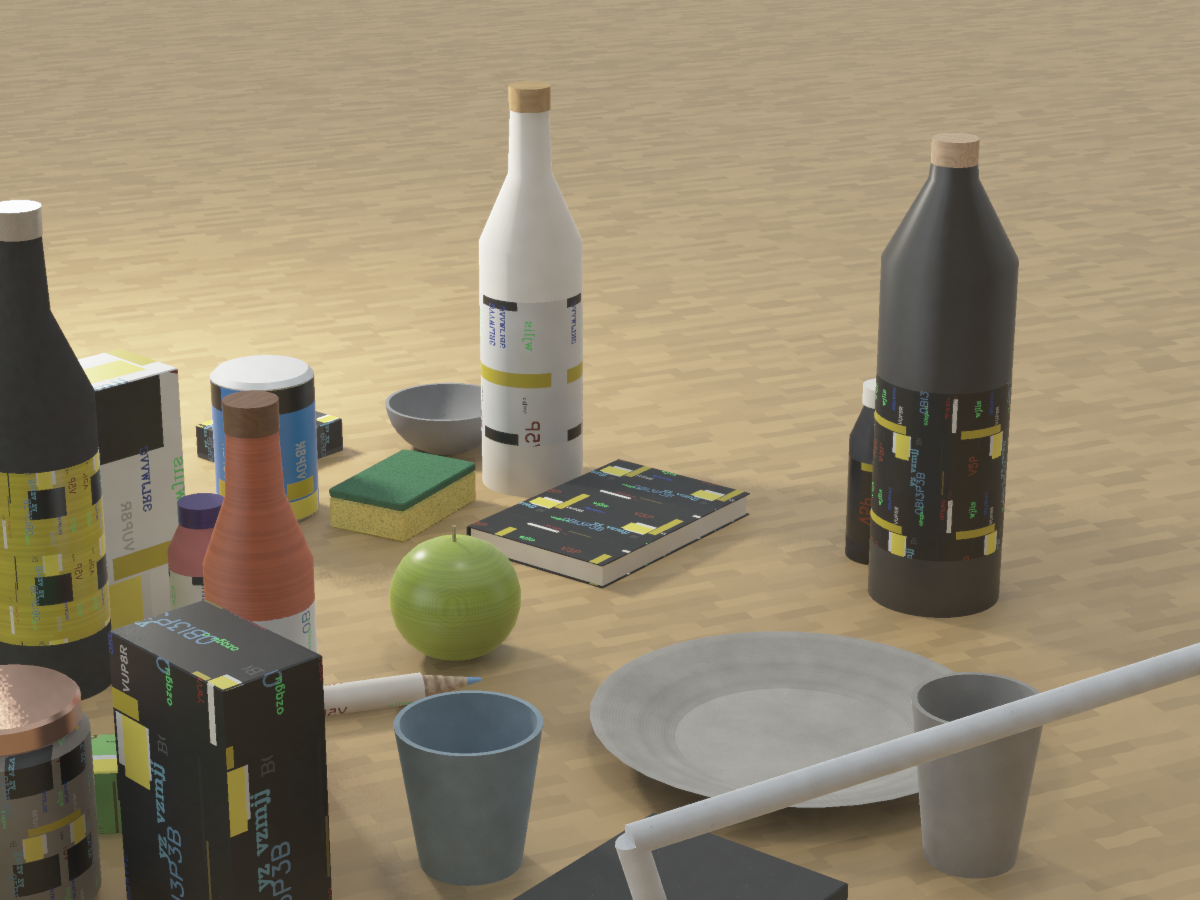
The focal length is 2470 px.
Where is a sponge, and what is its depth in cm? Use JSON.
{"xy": [402, 495], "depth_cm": 175.2}
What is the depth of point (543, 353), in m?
1.798
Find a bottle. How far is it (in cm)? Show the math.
Pixel: (943, 395)
Endpoints: (932, 617), (956, 133)
Size in the image = √((956 - 932)² + (617 - 133)²) = 485 px
True size ≈ 31.7 cm
Distance from the camera = focal length × true size / size in the image = 2470 × 31.7 / 485 = 161.4 cm
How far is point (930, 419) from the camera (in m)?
1.578
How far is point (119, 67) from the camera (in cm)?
342.8
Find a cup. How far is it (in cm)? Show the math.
Pixel: (469, 789)
Endpoints: (468, 691), (468, 885)
Size in the image = 885 - 691 = 194 px
True size ≈ 10.4 cm
Distance from the camera = focal length × true size / size in the image = 2470 × 10.4 / 194 = 132.4 cm
